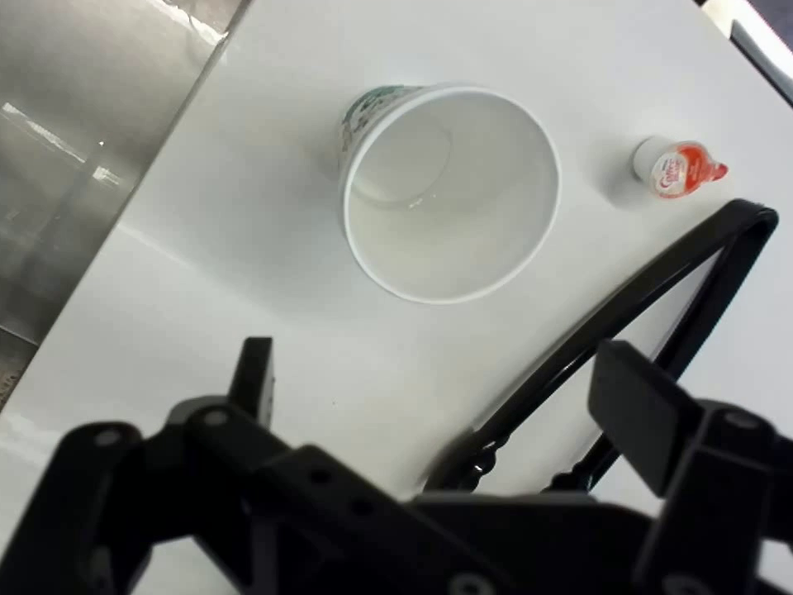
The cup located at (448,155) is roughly 93 millimetres across.
